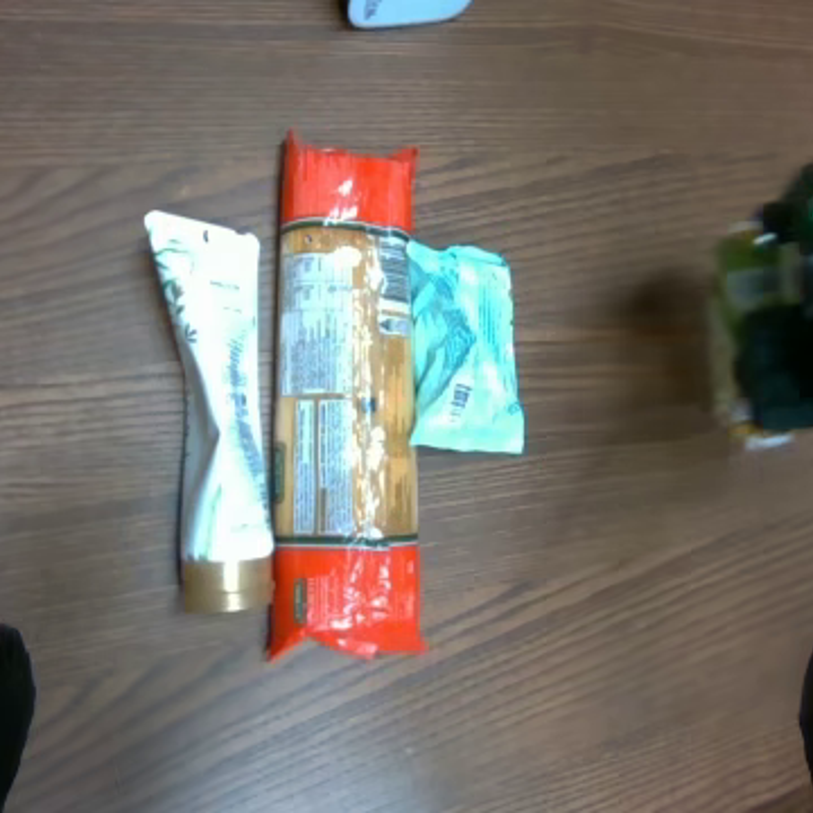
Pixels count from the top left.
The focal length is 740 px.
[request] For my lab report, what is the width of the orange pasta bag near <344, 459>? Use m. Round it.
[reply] Roughly 0.08 metres.
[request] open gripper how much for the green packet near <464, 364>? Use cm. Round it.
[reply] About 6 centimetres.
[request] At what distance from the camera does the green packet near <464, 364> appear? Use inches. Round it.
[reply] Roughly 17 inches.
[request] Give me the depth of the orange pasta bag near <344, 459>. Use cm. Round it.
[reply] About 41 centimetres from the camera.
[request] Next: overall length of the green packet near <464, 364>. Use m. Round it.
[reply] Around 0.12 metres long.
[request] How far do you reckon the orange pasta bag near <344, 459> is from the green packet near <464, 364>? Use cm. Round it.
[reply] Close to 9 centimetres.
